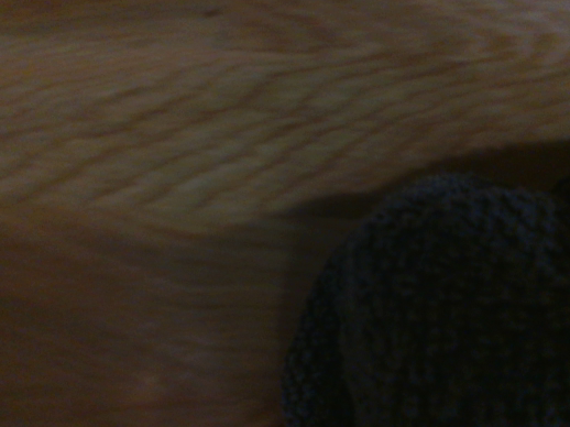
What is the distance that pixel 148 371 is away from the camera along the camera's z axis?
180mm

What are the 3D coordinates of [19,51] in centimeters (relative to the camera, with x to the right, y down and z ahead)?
(-7.8, -4.8, 19.8)

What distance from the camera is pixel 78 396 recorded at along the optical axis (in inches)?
7.05

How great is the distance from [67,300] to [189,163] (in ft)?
0.16

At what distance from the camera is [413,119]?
193 mm

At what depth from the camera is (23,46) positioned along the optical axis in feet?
0.65

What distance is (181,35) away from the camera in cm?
19.8

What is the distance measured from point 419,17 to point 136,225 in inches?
4.06

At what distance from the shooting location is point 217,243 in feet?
0.61

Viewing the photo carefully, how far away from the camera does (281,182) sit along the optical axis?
18.9 centimetres

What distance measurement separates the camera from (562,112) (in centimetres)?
19.3

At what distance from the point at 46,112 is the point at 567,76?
0.15 metres

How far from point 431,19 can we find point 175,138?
84mm

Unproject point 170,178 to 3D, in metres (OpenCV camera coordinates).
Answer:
(-0.033, -0.010, 0.190)

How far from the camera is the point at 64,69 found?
196 mm

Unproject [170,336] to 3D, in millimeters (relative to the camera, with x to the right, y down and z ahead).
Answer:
(-31, 33, 182)

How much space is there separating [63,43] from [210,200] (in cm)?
6.5

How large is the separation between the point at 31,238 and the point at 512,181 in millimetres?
135
